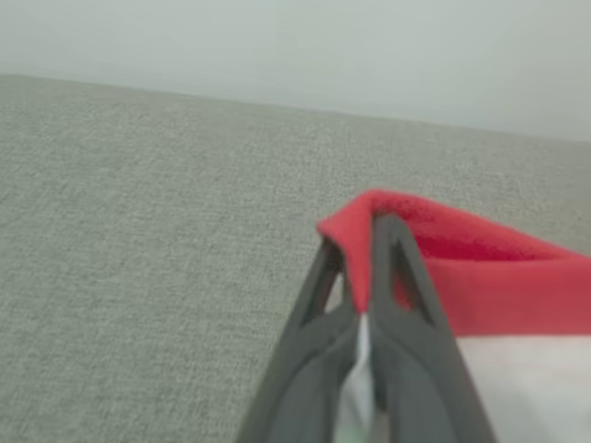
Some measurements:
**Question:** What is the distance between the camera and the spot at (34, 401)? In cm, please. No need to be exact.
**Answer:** 17 cm

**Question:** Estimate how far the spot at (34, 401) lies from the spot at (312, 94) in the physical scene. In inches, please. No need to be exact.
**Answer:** 14 in

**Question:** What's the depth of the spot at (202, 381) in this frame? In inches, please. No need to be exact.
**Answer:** 7 in

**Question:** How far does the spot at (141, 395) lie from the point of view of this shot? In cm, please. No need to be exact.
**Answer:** 17 cm

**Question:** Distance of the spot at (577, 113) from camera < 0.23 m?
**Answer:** No

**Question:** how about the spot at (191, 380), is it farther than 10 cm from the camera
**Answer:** Yes

